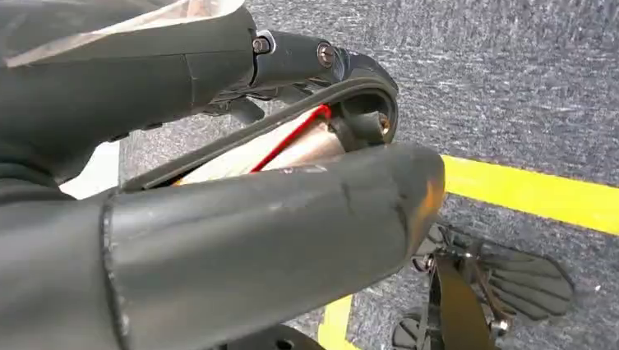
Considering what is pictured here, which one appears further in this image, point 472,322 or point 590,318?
point 590,318

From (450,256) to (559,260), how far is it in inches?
5.48

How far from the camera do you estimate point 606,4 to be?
0.458 metres

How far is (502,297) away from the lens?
0.529 m

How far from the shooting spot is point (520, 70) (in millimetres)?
519

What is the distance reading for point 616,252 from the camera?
1.492 feet

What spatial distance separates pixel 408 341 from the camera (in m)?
0.649

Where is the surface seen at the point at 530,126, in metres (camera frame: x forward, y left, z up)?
(0.512, -0.311, 0.069)

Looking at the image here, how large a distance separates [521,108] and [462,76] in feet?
0.331

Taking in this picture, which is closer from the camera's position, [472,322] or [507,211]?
[472,322]

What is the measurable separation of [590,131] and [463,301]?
29.0 cm

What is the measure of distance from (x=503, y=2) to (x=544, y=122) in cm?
18.6

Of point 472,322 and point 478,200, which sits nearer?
point 472,322

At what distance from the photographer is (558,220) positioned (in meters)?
0.493

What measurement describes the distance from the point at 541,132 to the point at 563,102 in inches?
1.80

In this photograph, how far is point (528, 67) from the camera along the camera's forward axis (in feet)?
1.679

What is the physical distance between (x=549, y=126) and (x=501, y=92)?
81 mm

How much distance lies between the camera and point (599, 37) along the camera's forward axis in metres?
0.462

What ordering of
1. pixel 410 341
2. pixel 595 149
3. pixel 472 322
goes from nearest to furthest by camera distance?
pixel 472 322 → pixel 595 149 → pixel 410 341

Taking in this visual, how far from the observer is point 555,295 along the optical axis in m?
0.488

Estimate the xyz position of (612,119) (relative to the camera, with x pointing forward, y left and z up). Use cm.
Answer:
(45.5, -37.8, 6.9)

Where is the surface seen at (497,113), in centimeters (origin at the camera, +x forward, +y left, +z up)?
(54.0, -27.9, 9.1)

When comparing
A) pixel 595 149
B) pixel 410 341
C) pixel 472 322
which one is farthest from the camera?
pixel 410 341
